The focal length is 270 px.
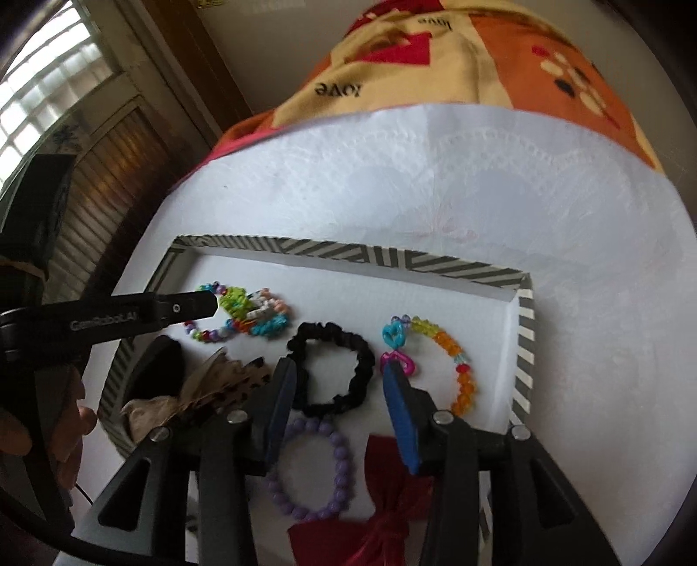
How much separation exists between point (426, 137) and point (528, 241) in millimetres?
117

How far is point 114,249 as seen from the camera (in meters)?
0.382

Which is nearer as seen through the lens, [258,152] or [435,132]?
[435,132]

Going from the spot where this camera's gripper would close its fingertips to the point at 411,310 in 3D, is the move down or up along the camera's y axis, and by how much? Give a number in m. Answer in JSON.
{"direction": "up", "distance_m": 0.027}

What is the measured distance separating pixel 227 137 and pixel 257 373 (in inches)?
11.90

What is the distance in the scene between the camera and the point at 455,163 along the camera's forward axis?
176 mm

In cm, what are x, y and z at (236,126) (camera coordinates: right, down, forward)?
(-13.6, -23.4, 29.1)

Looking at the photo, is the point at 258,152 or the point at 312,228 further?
the point at 258,152

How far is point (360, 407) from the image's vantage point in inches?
6.19

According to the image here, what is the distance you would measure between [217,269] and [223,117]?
1.661 ft

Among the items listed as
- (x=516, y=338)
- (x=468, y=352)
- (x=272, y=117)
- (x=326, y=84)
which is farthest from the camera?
(x=272, y=117)

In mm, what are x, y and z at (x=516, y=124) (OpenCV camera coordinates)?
(155, -149, 154)

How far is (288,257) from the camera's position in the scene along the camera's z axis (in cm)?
21.7

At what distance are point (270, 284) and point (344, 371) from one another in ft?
0.335

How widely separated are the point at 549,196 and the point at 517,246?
56 mm

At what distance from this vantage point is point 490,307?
0.532 ft

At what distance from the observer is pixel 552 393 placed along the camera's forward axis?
0.122 m

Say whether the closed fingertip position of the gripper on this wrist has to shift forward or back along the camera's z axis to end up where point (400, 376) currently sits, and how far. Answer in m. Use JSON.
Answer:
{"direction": "back", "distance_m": 0.025}

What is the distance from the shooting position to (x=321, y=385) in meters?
0.172

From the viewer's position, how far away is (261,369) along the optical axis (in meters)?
0.180

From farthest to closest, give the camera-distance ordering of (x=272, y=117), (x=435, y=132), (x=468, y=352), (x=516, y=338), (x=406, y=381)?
1. (x=272, y=117)
2. (x=435, y=132)
3. (x=468, y=352)
4. (x=516, y=338)
5. (x=406, y=381)

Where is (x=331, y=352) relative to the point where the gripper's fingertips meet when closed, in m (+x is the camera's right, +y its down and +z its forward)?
(-0.004, 0.001, 0.052)

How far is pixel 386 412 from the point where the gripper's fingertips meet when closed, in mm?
51

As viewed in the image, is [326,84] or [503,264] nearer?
[503,264]

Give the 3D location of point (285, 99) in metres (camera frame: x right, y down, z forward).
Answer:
(-0.124, -0.481, 0.510)

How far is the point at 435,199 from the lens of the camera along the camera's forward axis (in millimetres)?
180

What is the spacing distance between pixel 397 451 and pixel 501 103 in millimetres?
291
